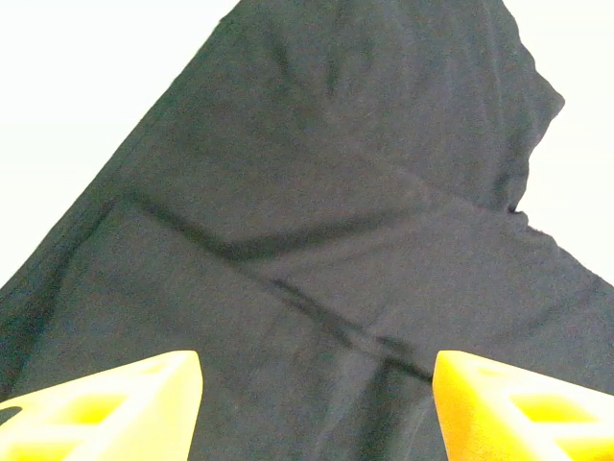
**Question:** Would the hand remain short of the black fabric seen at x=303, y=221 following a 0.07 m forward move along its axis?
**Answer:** Yes.

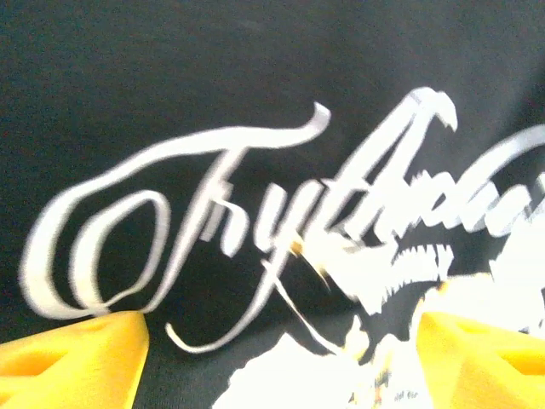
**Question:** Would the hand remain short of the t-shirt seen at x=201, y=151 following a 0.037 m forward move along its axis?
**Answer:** No.

